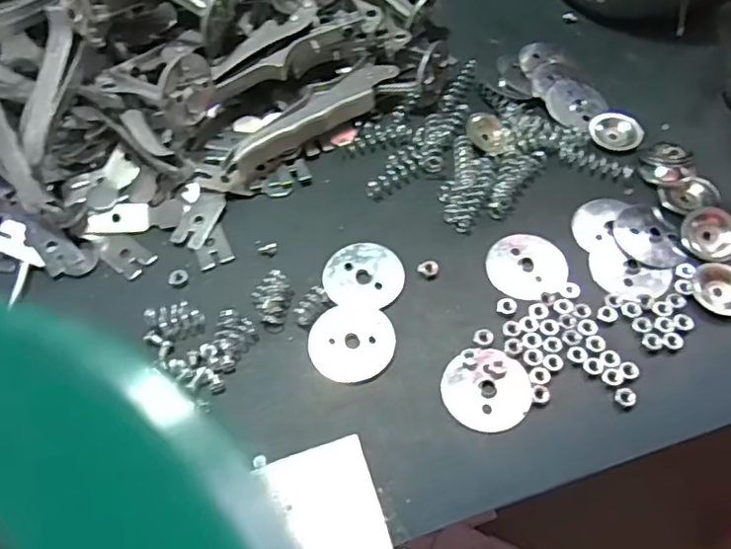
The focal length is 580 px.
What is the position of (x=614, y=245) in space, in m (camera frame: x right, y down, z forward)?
(0.153, -0.018, 0.353)

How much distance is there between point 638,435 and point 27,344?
0.339 m

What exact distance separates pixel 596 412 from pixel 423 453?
0.094 meters

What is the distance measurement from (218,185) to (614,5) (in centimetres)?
33.2

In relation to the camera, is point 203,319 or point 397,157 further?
point 397,157

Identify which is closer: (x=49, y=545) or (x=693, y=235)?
(x=49, y=545)

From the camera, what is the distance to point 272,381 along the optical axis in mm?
321

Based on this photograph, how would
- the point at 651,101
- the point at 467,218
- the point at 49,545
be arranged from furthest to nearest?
the point at 651,101 > the point at 467,218 > the point at 49,545

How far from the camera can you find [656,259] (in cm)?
34.4

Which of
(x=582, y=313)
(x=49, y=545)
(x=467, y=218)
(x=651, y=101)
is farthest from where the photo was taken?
(x=651, y=101)

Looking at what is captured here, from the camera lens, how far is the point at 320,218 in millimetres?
377

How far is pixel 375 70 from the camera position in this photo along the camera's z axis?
40.7cm

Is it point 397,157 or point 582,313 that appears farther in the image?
point 397,157

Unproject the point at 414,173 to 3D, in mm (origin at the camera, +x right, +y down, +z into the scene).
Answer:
(33, -69, 391)

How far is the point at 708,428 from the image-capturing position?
0.982 feet

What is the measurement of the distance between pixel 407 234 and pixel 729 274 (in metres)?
0.189

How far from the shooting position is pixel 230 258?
36.0 cm

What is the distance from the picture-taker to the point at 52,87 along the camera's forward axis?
1.152ft

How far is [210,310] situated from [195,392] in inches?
1.94

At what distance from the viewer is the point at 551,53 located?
445mm

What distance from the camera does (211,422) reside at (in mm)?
310

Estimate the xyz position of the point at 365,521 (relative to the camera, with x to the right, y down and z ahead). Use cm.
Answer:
(0.0, 11.8, 27.6)

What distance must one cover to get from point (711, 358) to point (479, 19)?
1.049ft
